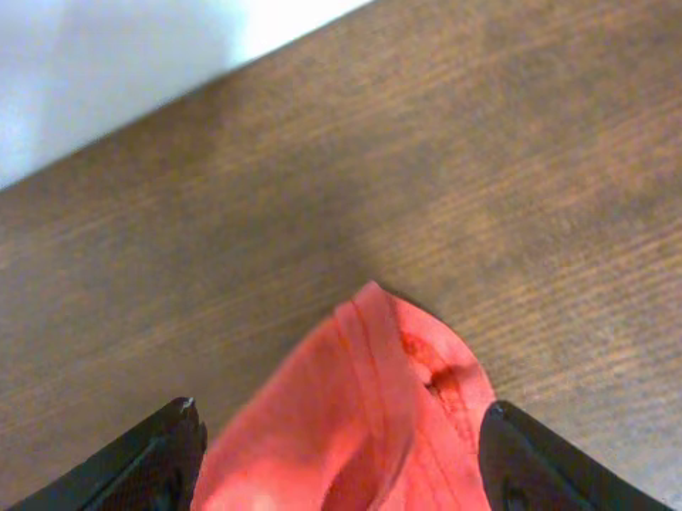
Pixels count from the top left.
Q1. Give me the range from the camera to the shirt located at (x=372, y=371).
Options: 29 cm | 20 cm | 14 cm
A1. 14 cm

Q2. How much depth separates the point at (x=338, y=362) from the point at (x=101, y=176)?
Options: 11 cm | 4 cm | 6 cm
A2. 4 cm

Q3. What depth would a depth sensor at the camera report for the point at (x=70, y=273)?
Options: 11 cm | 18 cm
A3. 18 cm

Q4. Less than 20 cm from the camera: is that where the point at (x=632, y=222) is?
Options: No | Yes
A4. Yes

